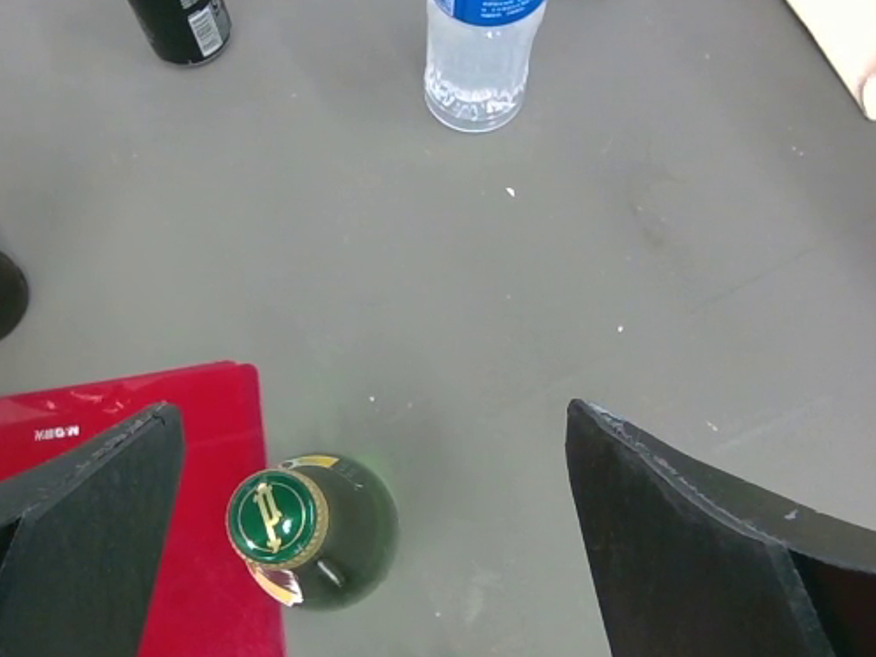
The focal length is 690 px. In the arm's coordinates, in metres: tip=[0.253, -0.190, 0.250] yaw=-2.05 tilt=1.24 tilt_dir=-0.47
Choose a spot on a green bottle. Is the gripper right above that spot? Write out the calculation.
Green bottle: pixel (313, 520)
Spot straight below the gripper: (390, 522)
Error right in the picture ≈ -0.019 m
Error up in the picture ≈ -0.016 m
Picture right, in the arm's axes = (cos(yaw), sin(yaw)) = (cos(-2.05), sin(-2.05)) = (-0.461, -0.887)
Picture up, in the arm's axes = (-sin(yaw), cos(yaw)) = (0.887, -0.461)
Move = error right × picture right + error up × picture up = -0.019 × (-0.461, -0.887) + (-0.016) × (0.887, -0.461) = (-0.005, 0.024) m
New position = tip + move = (0.253, -0.190) + (-0.005, 0.024) = (0.248, -0.166) m
Length of the move = √((-0.005)² + 0.024²) = 0.025 m
Lined up (within 0.02 m)? 0.025 ≥ 0.02, so no
